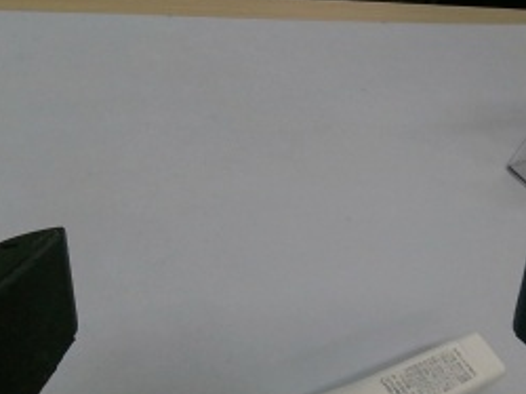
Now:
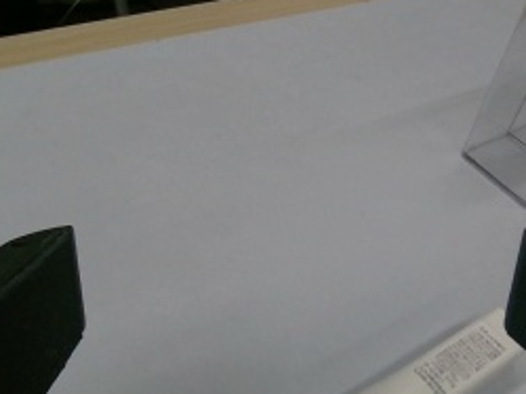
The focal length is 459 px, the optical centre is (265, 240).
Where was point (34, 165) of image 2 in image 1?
[16, 109]
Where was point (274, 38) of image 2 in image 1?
[288, 37]
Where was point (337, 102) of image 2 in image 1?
[341, 108]
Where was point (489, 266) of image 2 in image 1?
[468, 293]
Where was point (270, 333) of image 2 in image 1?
[234, 321]
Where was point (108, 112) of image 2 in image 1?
[105, 73]
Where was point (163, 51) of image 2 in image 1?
[173, 27]
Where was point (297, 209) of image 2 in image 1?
[283, 203]
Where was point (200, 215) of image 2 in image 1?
[182, 191]
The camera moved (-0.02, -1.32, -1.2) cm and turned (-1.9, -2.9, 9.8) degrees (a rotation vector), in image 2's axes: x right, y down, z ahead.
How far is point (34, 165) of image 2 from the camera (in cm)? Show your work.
Same point in image 1: (16, 109)
Lens distortion: small
Without the rotation = (16, 109) rotated by (1.9, 2.9, -9.8) degrees = (24, 138)
Shift in y = 138 - 165 = -27 px
Pixels from centre = 138 - 240 = -102 px
Depth = (focal length * move down - pixels from centre * move ahead) / shift = (459 * (-1.32) - (-102) * (-1.2)) / (-27) = (-605.88 - 122.4) / (-27) = -728.28 / (-27) = 27.0 cm
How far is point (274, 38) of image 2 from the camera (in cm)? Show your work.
Same point in image 1: (288, 37)
Lens distortion: small
Without the rotation = (288, 37) rotated by (1.9, 2.9, -9.8) degrees = (275, 15)
Shift in y = 15 - 38 = -23 px
Pixels from centre = 15 - 240 = -225 px
Depth = (focal length * move down - pixels from centre * move ahead) / shift = (459 * (-1.32) - (-225) * (-1.2)) / (-23) = (-605.88 - 270) / (-23) = -875.88 / (-23) = 38.1 cm
